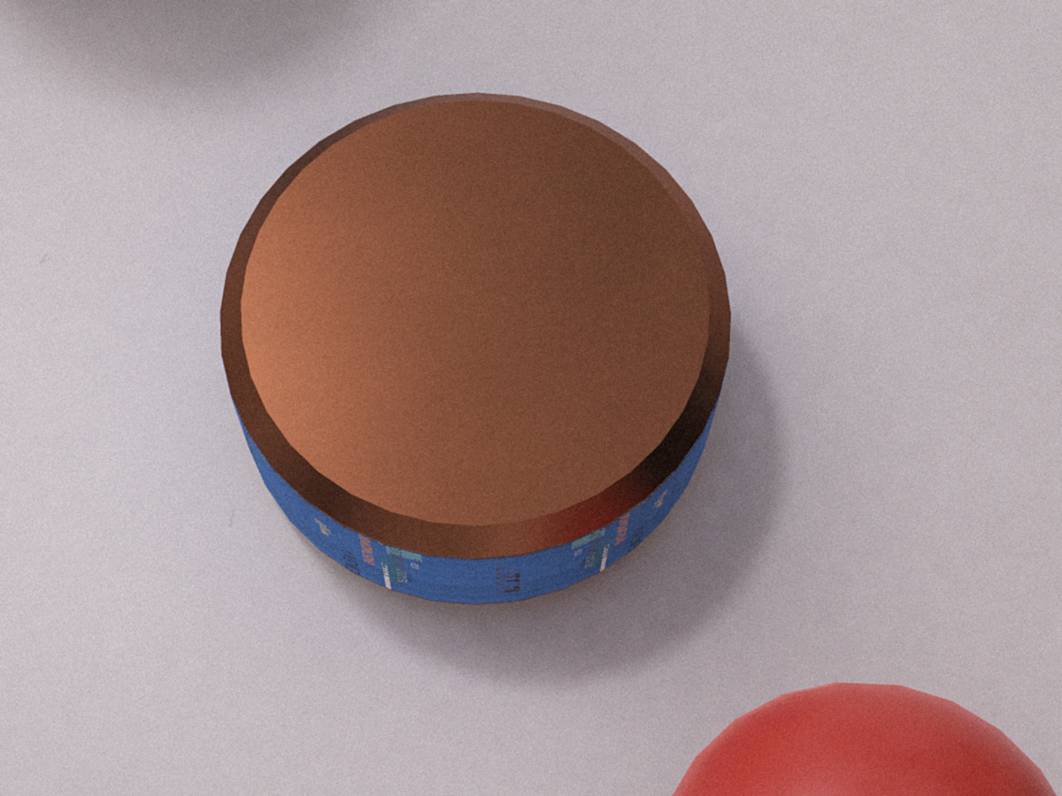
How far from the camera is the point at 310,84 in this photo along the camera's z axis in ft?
1.190

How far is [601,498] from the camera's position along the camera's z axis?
0.295 m

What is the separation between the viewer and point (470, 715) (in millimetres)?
316

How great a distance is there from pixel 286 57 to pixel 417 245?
0.074m

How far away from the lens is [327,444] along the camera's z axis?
0.297m

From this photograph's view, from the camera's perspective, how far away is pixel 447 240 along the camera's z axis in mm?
311

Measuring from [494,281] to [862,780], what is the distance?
0.103 m

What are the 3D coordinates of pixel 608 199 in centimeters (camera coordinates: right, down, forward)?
(1.3, -3.3, 31.5)

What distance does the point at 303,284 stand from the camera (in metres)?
0.308

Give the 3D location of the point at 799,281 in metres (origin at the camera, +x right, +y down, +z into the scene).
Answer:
(0.050, -0.022, 0.348)

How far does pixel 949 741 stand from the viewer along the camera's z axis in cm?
26.2

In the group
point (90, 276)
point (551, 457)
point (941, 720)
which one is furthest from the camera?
point (90, 276)

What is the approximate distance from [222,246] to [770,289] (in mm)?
103

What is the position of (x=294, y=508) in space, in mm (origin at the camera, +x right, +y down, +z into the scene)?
(-39, 19, 311)

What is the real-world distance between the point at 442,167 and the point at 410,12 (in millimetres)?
65

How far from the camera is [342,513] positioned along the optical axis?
0.970ft

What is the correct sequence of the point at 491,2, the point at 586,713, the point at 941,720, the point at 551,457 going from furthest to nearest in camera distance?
the point at 491,2, the point at 586,713, the point at 551,457, the point at 941,720

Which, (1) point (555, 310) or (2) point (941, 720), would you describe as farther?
(1) point (555, 310)

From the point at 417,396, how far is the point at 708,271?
2.09 inches

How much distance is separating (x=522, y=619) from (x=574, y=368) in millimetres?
48

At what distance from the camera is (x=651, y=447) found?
0.298 metres

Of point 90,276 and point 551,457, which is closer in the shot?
point 551,457
